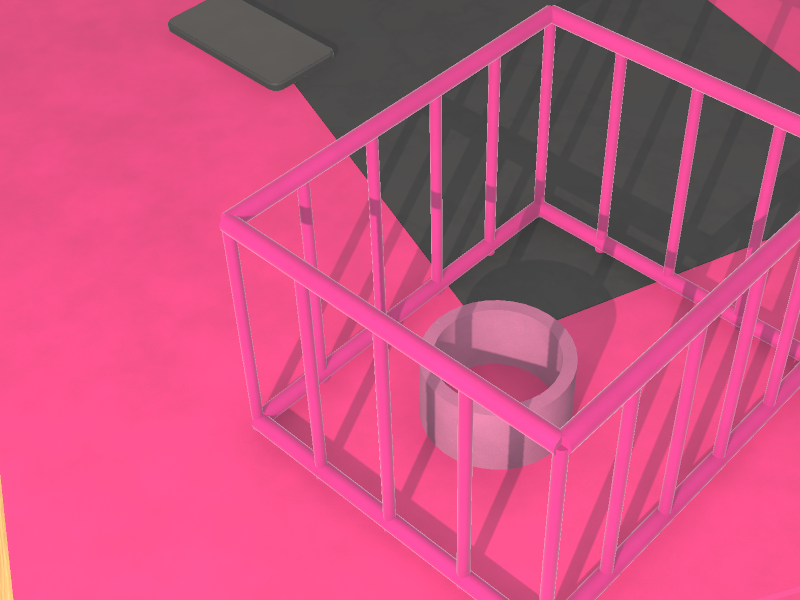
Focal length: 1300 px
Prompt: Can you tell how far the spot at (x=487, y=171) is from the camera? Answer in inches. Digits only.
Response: 33.2

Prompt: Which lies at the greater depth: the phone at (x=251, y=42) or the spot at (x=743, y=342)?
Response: phone at (x=251, y=42)

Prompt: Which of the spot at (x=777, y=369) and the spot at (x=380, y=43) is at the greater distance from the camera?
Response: spot at (x=380, y=43)

